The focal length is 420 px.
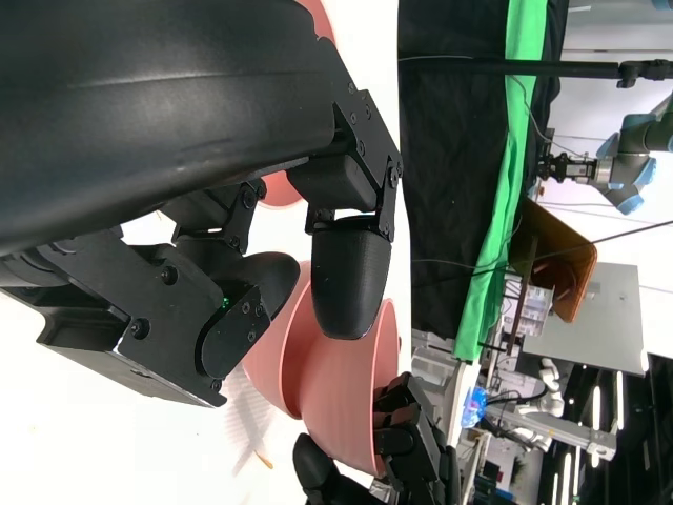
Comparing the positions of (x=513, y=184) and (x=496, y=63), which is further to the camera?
(x=513, y=184)

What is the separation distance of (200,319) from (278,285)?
0.108 ft

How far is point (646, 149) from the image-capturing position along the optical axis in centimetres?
107.3

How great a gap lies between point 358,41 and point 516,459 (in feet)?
15.946

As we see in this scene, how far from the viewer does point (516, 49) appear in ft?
2.322

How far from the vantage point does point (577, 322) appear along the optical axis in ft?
4.863

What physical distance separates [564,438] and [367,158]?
314.2 cm

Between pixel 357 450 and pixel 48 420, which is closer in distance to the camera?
pixel 48 420

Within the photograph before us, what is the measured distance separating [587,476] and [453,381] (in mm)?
3956

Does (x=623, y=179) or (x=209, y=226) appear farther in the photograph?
(x=623, y=179)

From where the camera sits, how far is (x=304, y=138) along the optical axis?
0.091m

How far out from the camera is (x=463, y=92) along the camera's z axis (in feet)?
2.520

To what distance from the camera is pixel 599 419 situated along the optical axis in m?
4.395

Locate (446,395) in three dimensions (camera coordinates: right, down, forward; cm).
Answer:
(35.1, 48.0, 139.9)

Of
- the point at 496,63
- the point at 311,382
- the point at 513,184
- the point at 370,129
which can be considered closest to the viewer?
the point at 370,129

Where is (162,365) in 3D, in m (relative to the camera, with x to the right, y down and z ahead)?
(-0.037, 0.023, 0.085)

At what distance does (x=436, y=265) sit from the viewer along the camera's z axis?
102.4 cm

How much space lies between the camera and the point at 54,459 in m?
0.191

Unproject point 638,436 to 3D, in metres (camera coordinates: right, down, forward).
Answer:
(3.082, 1.907, 4.285)

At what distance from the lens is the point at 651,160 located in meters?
1.096

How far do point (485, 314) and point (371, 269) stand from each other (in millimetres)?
1044

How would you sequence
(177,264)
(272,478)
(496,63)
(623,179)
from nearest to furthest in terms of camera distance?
(177,264)
(272,478)
(496,63)
(623,179)

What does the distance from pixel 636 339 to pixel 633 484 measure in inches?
147.39
